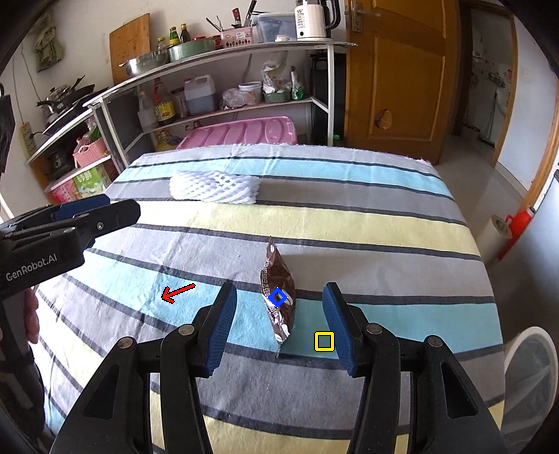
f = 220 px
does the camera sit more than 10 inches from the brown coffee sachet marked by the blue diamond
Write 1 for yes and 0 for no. 0
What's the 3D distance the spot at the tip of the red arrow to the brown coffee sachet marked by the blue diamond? Close to 4.0 inches.
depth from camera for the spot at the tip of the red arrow It's about 6.4 inches away.
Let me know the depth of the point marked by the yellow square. Approximately 5.2 inches.
